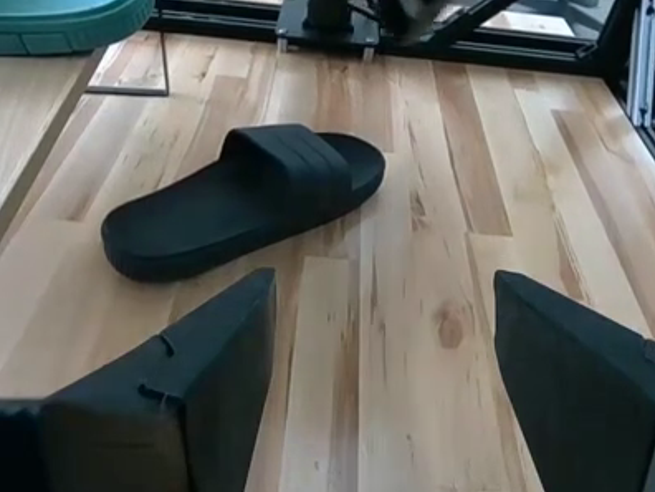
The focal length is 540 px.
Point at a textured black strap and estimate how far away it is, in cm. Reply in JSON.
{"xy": [286, 156], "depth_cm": 42.4}
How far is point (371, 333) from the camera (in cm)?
38.4
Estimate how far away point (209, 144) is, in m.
0.526
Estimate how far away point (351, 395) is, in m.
0.348
